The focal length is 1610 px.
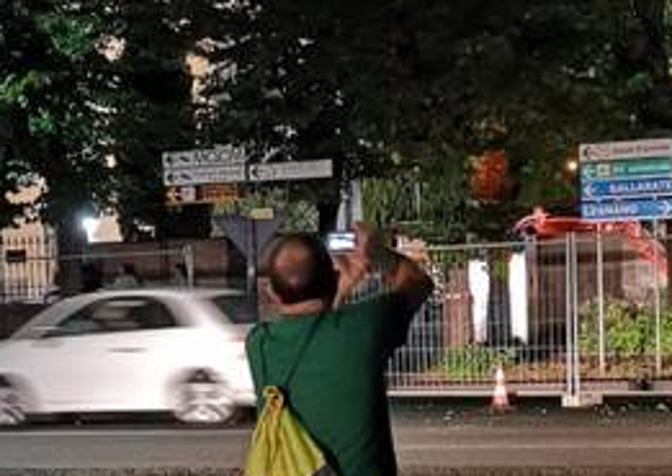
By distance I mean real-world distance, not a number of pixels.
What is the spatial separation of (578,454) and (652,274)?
730cm

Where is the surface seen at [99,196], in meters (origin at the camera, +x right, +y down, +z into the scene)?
(-3.84, -0.66, 26.48)

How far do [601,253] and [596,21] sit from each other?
4695 millimetres

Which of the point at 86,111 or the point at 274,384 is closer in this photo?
the point at 274,384

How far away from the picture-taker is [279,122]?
2378cm

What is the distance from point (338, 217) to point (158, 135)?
10.3 ft

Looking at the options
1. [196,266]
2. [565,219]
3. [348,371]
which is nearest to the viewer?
[348,371]

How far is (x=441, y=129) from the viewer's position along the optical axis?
2277cm

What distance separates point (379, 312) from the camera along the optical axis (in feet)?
14.5

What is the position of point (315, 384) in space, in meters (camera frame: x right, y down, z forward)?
(-0.06, 0.40, 4.36)

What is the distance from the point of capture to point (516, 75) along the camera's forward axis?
2198 cm

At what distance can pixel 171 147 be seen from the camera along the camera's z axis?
25793 millimetres

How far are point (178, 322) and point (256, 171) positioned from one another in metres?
6.77

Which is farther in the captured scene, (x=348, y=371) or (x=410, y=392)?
(x=410, y=392)

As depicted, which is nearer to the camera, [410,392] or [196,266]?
[410,392]

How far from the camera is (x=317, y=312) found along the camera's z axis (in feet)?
14.6

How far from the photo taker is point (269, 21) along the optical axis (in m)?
23.5

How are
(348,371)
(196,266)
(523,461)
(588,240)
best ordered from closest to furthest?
(348,371), (523,461), (588,240), (196,266)

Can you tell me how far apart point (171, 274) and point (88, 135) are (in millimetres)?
3075

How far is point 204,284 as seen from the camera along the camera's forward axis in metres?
27.5

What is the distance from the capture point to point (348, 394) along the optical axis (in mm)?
4358

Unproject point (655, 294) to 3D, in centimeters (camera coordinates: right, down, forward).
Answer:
(383, 68, 1920)

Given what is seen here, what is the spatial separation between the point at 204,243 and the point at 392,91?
267 inches
